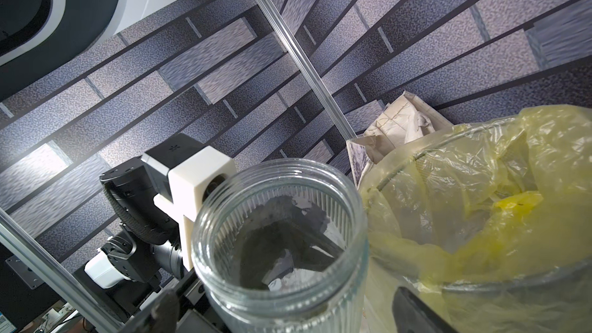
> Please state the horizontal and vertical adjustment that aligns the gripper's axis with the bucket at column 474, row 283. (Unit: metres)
0.137 metres right and 0.047 metres down
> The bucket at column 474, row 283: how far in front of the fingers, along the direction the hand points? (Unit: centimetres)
4.7 centimetres
